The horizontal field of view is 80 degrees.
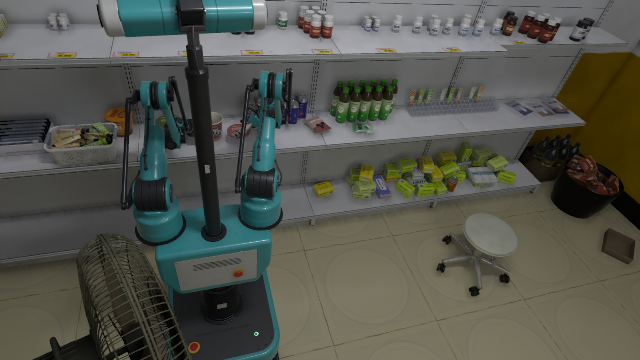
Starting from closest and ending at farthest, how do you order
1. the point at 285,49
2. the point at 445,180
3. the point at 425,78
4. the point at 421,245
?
the point at 285,49
the point at 425,78
the point at 421,245
the point at 445,180

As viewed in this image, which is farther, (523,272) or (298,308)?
(523,272)

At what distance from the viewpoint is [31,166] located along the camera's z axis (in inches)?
66.18

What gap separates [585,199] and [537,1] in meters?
1.431

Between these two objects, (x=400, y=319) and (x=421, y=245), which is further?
(x=421, y=245)

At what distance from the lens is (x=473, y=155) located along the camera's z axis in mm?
2861

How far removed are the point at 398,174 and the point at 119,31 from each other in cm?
213.3

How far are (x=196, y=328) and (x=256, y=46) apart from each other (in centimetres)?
125.4

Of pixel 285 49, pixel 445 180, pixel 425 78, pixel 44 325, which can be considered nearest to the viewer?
pixel 285 49

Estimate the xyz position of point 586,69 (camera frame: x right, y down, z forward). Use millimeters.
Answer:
(1922, -797, 2778)

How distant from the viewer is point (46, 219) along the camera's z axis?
217.2 cm

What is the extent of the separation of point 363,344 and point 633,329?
1.611m

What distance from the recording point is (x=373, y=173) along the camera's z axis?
8.299 ft

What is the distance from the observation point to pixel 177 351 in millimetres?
1088

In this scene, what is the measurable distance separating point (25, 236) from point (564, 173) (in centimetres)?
347.8

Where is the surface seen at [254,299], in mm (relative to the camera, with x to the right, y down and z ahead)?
(-311, 567, 1827)

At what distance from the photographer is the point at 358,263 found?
92.03 inches

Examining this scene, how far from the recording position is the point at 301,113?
2135 mm

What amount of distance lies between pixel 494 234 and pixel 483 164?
86.7 cm

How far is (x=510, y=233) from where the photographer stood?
7.246 ft

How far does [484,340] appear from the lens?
6.792ft

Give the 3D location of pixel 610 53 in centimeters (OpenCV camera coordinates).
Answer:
(206.2, -89.8, 273.4)

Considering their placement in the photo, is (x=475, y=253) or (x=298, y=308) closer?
(x=298, y=308)
